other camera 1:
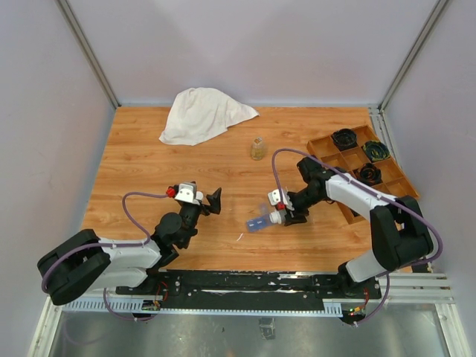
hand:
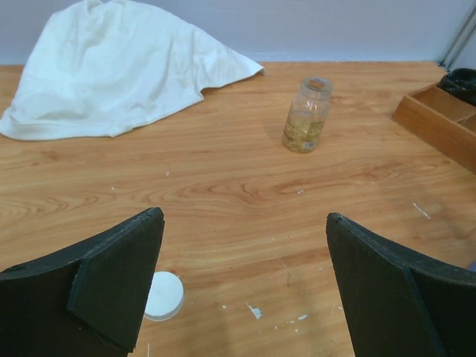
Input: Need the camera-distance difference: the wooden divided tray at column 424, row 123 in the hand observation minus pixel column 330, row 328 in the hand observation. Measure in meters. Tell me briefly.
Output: Just about 0.210 m.
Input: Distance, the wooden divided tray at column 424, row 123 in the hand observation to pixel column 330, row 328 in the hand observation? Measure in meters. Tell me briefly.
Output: Straight line: 0.375 m.
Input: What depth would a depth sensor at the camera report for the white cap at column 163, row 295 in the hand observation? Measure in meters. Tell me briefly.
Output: I'd estimate 0.247 m.
